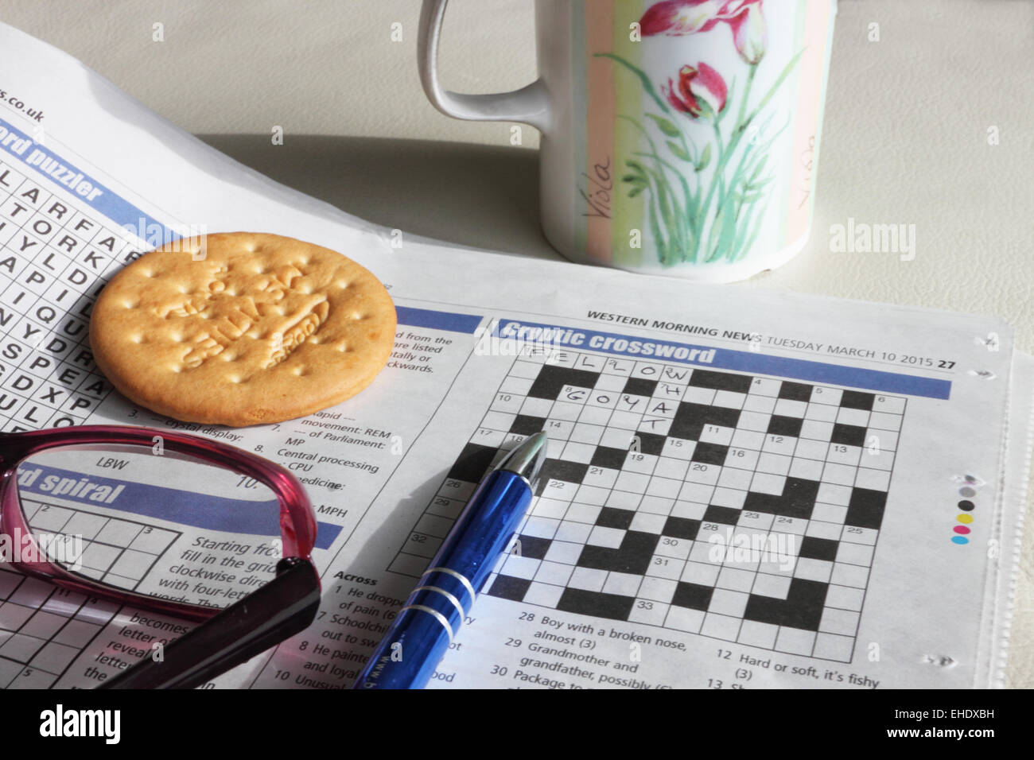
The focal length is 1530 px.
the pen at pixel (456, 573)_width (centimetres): 1.0
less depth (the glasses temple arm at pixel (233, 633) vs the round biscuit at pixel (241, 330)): glasses temple arm
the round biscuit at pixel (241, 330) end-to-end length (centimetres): 7.3
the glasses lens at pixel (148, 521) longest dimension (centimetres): 5.7
